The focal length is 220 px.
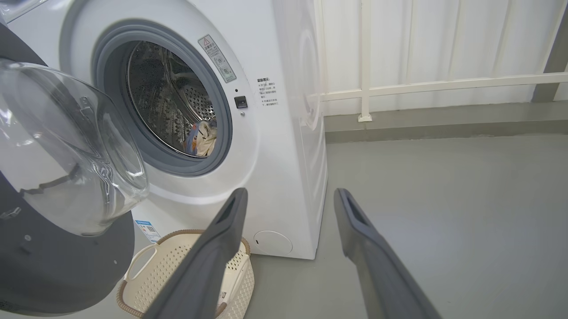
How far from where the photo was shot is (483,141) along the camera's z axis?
93.7cm

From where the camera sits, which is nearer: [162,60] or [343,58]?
[162,60]

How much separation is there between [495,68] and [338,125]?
731mm

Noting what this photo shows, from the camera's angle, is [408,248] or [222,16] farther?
[408,248]

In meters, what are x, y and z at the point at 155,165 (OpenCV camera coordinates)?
(-0.321, 0.018, 0.542)

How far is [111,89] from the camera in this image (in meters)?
0.463

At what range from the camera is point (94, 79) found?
1.444 feet

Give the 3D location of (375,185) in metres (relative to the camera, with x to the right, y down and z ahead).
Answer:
(0.347, 0.102, 0.817)

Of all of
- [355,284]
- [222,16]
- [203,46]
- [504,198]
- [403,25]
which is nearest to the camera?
[222,16]

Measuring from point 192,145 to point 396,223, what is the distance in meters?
0.648

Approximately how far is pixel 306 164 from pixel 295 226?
0.493 feet

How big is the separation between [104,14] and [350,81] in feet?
3.255

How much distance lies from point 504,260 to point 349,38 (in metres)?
0.979

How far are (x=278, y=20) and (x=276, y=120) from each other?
15.1cm

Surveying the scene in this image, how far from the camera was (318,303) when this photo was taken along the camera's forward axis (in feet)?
1.589

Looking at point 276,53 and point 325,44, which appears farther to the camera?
point 325,44

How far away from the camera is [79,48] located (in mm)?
409

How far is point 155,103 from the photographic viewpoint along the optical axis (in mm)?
641

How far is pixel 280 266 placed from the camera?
588 mm

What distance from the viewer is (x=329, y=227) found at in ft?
2.222

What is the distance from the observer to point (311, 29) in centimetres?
53.8

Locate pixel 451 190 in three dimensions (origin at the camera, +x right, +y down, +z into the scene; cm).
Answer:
(56.7, 10.9, 71.6)

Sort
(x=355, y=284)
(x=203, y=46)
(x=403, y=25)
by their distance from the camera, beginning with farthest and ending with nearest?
(x=403, y=25) > (x=355, y=284) > (x=203, y=46)
